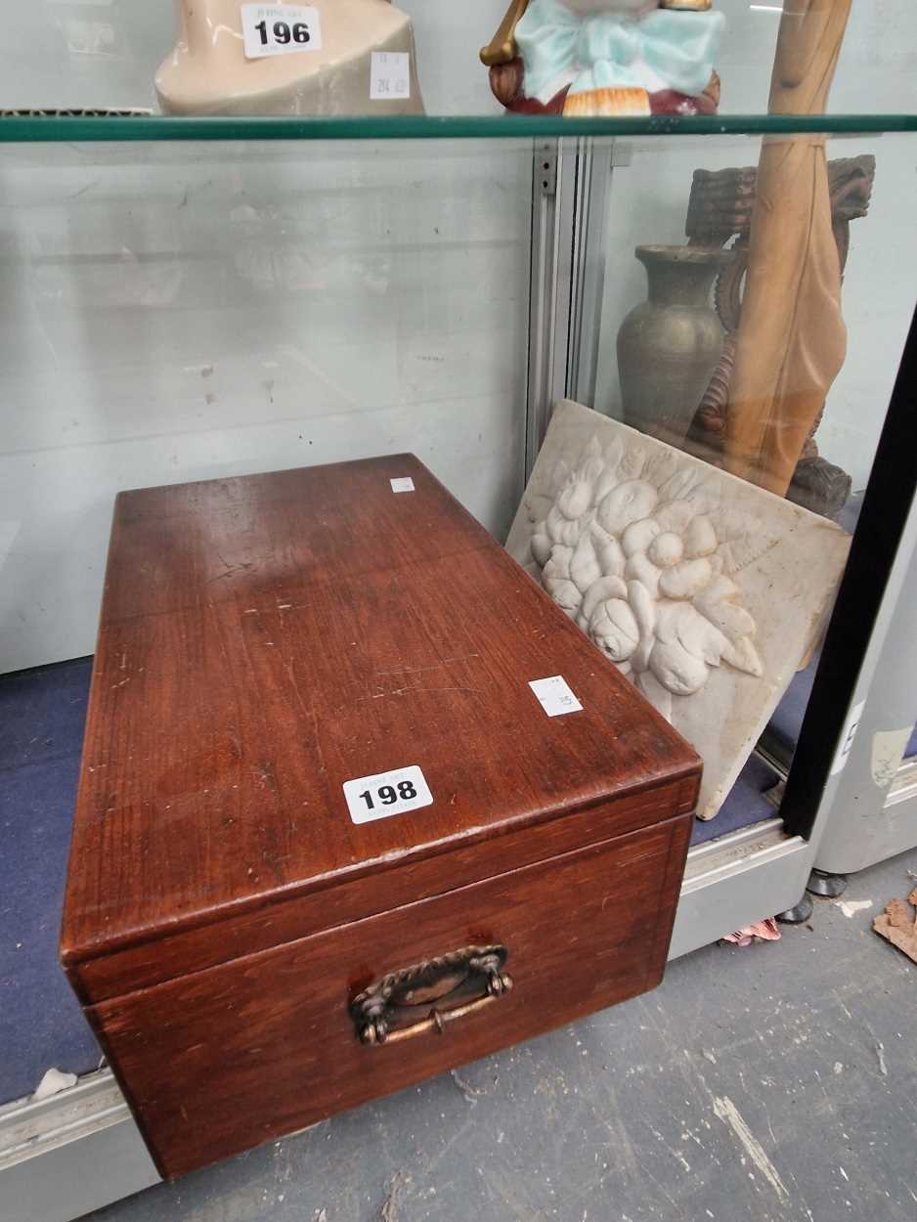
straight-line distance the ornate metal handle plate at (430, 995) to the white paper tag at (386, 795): 12.7 centimetres
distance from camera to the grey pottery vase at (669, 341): 84.3 centimetres
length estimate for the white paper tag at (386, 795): 4.6 centimetres
